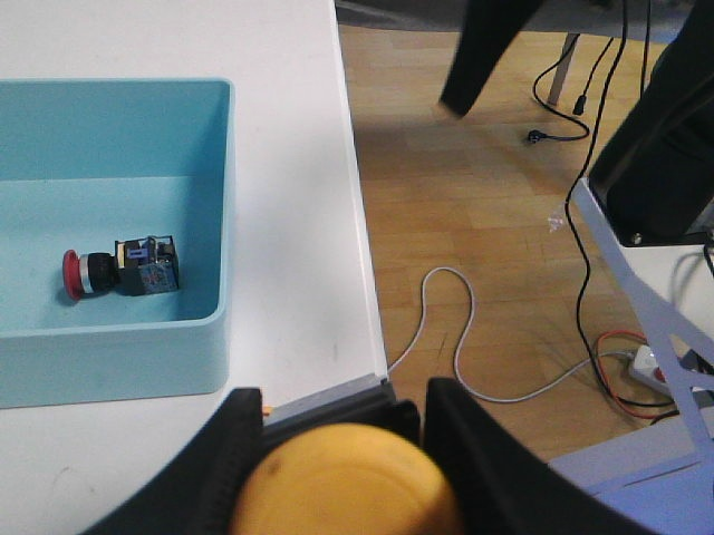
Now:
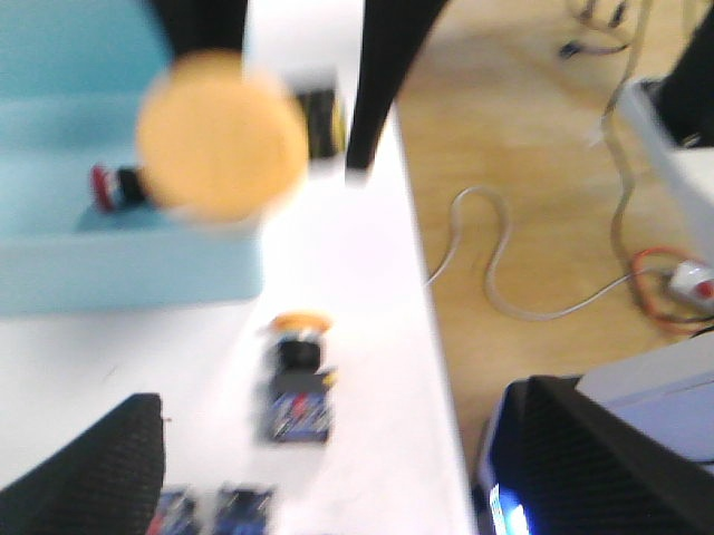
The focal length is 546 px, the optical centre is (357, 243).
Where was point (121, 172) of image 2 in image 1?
[90, 259]
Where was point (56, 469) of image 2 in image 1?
on the gripper
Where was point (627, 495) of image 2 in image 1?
on the gripper
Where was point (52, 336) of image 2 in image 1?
[6, 430]
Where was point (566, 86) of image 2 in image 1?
[529, 172]
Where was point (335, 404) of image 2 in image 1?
hidden
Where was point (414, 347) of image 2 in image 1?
hidden
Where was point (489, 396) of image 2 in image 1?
hidden
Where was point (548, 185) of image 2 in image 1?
[513, 266]
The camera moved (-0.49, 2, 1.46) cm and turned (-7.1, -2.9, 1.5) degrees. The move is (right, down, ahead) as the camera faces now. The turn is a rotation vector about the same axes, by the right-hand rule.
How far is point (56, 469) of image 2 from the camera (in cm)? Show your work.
Match in image 1: it moves with the camera, so can't triangulate
Estimated depth: about 7.4 cm
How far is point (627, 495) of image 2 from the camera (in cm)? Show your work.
Match in image 1: it moves with the camera, so can't triangulate
Estimated depth: about 7.3 cm
